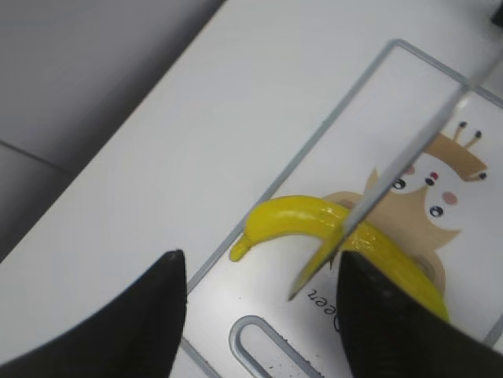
Along where the gripper points, the separation between its tips and the banana is 0.20 m.
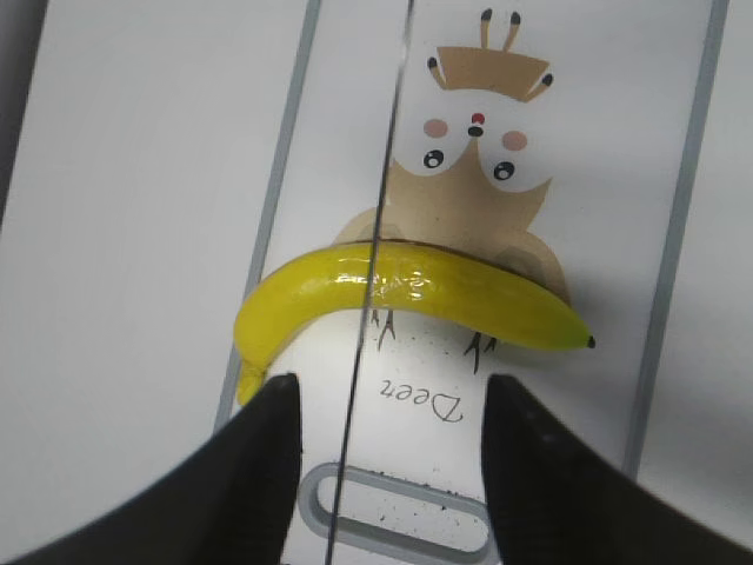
Along where the gripper points, the separation between its tips and the banana is 0.16 m.
